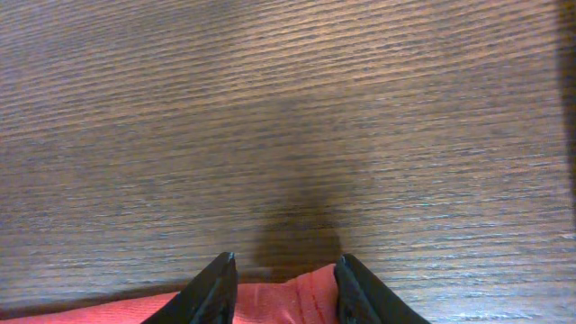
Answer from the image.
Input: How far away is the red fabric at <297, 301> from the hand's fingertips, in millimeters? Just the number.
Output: 13
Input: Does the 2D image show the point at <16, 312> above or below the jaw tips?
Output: below
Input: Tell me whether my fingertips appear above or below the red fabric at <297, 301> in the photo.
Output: above
